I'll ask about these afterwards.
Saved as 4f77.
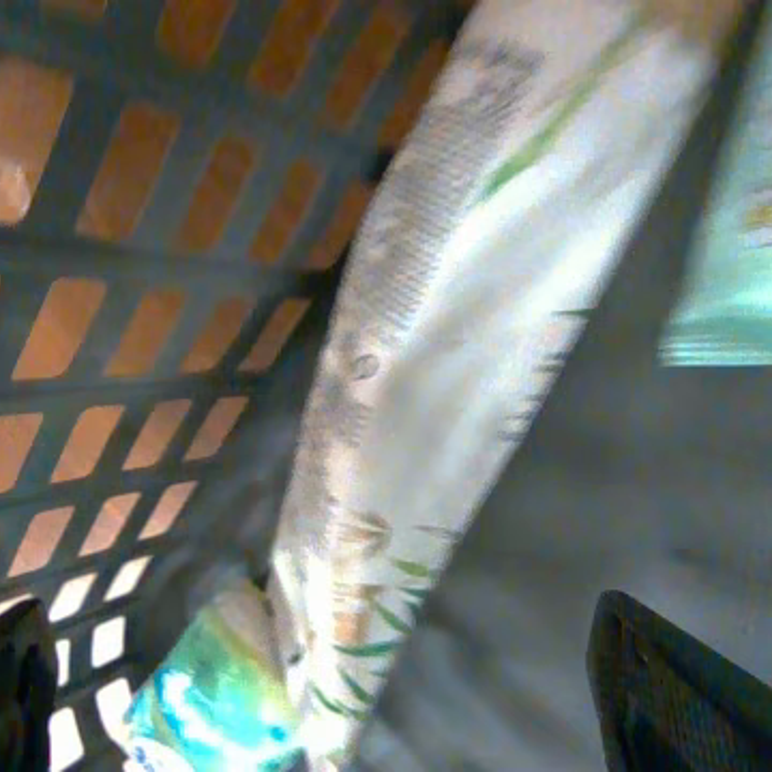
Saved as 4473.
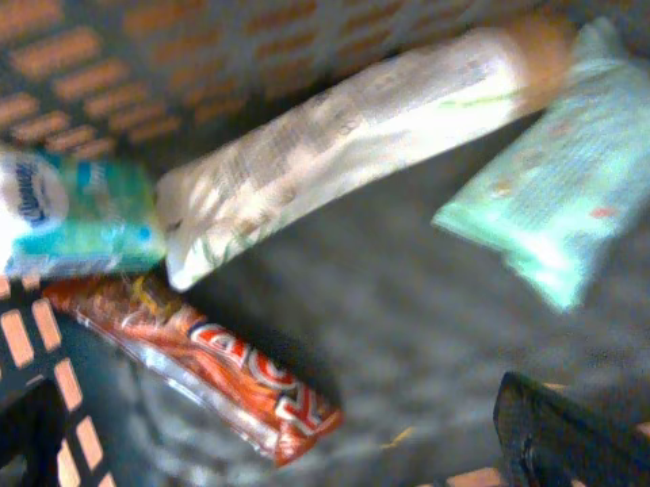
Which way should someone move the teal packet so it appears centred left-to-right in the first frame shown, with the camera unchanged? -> right
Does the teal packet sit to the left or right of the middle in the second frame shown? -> right
